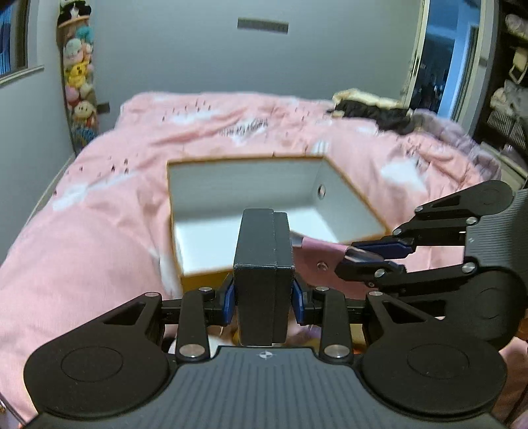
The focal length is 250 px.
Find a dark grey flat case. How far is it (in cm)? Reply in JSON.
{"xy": [264, 251], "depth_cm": 13.6}
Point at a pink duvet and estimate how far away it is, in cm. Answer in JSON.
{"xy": [82, 231], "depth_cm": 25.5}
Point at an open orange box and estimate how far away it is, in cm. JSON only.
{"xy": [360, 198], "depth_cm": 39.2}
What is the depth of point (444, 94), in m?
2.494
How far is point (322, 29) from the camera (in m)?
1.607
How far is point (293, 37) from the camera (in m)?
1.629
